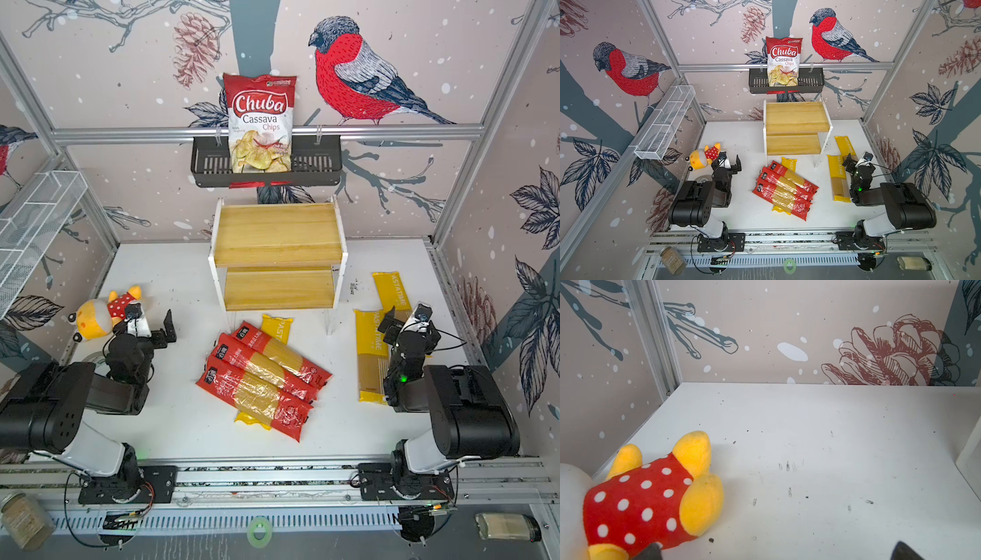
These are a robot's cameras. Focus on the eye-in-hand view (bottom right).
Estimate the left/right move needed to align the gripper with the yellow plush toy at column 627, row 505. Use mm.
left by 109mm

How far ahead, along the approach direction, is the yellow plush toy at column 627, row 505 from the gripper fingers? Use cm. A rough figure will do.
7cm

